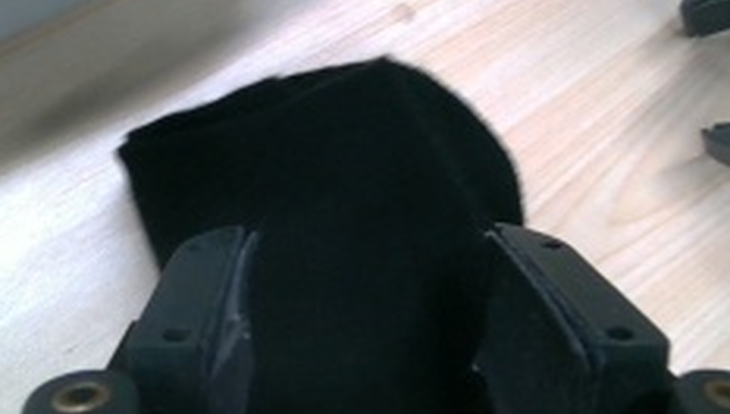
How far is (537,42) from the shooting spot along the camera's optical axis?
205 mm

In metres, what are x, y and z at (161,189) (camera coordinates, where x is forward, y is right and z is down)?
(0.155, -0.048, -0.004)

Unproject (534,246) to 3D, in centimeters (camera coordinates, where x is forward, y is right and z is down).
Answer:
(9.9, 2.4, 0.6)

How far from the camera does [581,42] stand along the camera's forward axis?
8.27 inches

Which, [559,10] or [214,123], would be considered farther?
[559,10]

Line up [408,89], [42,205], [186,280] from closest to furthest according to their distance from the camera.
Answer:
[186,280]
[42,205]
[408,89]

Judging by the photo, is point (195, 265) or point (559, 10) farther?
point (559, 10)

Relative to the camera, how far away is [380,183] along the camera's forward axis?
0.168 m

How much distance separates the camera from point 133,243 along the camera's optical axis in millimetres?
154

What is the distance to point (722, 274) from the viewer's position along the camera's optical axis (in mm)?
211

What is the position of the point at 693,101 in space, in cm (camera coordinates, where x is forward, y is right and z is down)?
(22.0, 10.0, -3.2)

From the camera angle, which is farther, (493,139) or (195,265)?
(493,139)

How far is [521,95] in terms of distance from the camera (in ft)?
0.653

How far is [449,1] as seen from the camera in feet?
0.647

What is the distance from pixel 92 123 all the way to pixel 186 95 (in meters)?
0.024

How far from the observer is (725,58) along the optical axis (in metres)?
0.228

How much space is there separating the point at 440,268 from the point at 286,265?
1.47 inches

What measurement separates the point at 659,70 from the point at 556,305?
158mm

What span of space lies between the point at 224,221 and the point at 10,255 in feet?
0.157

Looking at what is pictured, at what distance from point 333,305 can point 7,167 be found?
3.20 inches

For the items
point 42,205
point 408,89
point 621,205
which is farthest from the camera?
point 621,205

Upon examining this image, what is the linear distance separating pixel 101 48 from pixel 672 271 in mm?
168

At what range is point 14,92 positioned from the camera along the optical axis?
0.496ft
